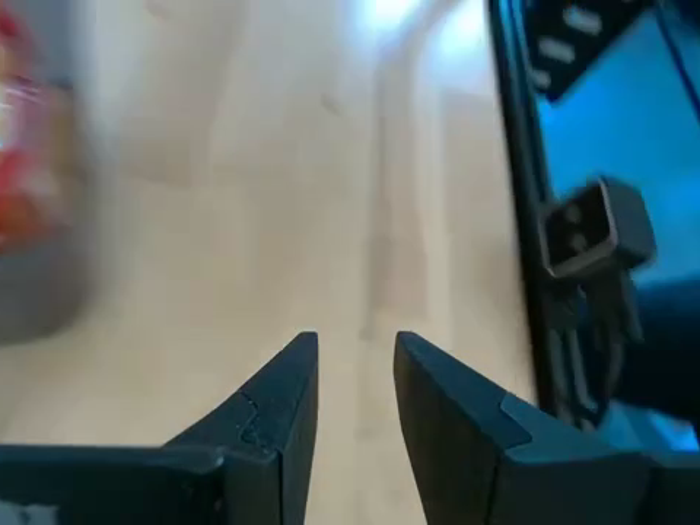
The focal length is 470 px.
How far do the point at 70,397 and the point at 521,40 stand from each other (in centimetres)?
40.4

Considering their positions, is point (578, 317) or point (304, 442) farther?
point (578, 317)

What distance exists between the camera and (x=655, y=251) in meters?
0.24

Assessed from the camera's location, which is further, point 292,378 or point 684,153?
point 684,153

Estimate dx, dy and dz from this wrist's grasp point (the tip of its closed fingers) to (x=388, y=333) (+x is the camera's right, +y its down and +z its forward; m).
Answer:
(0.018, 0.015, 0.126)

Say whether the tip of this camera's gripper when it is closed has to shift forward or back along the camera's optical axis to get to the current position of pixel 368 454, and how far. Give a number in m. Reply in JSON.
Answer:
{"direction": "forward", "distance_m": 0.094}

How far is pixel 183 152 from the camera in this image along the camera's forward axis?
0.785ft

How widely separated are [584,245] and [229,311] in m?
0.18

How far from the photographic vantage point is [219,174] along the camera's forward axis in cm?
24.0

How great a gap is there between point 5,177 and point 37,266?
69 millimetres

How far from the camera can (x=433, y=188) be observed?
0.29 metres

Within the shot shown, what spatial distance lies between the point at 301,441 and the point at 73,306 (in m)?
0.16

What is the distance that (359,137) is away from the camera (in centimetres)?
28.6

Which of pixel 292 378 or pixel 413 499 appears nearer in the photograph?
pixel 292 378

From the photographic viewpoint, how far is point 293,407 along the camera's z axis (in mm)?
68

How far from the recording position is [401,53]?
339 millimetres

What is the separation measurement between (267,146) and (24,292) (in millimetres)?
140

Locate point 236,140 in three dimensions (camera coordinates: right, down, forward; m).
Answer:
(-0.062, -0.066, 0.254)

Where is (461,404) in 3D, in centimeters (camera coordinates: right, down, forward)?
(1.6, 2.1, 7.1)

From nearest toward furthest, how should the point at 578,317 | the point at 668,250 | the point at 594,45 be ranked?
the point at 578,317
the point at 594,45
the point at 668,250

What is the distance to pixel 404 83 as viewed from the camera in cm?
32.4

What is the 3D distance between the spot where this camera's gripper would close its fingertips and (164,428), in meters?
0.11

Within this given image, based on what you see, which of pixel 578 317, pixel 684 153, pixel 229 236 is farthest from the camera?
pixel 684 153

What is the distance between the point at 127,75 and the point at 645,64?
2758 millimetres

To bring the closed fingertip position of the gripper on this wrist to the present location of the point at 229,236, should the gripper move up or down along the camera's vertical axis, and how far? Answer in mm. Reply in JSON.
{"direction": "up", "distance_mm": 33}

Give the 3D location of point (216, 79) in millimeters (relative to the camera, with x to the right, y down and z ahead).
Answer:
(-78, -106, 269)

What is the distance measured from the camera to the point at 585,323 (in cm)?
25.7
